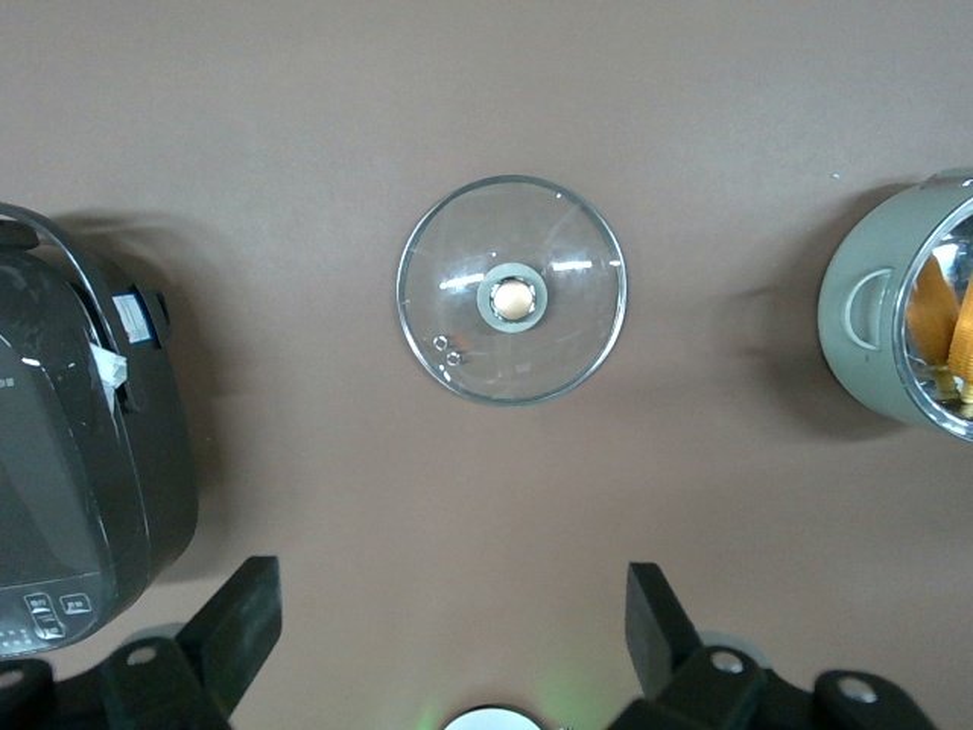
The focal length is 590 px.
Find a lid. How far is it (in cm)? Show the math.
Location: (510, 289)
Opposite edges: (398, 297), (625, 283)
Size in the image = √((625 - 398)² + (297 - 283)²) = 227 px
True size ≈ 24.2 cm
Distance = focal length · true size / size in the image = 590 · 24.2 / 227 = 62.9 cm
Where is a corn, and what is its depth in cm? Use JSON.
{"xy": [929, 306], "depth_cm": 56.8}
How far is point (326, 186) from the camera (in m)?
0.60
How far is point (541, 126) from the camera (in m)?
0.59
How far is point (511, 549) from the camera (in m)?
0.68
